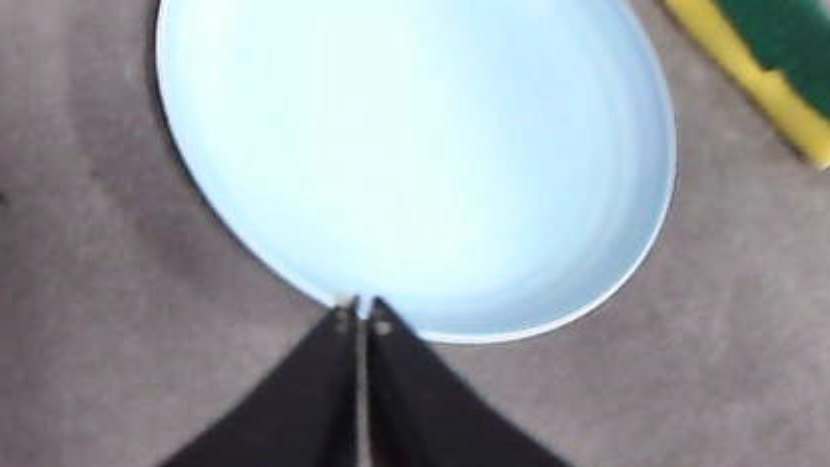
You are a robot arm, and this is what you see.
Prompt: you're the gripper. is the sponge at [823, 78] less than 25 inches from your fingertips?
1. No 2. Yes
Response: 2

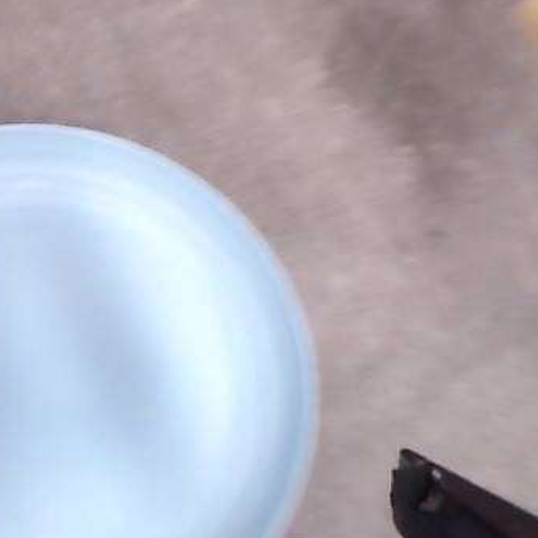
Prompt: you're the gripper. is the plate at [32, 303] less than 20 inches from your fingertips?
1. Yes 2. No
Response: 1

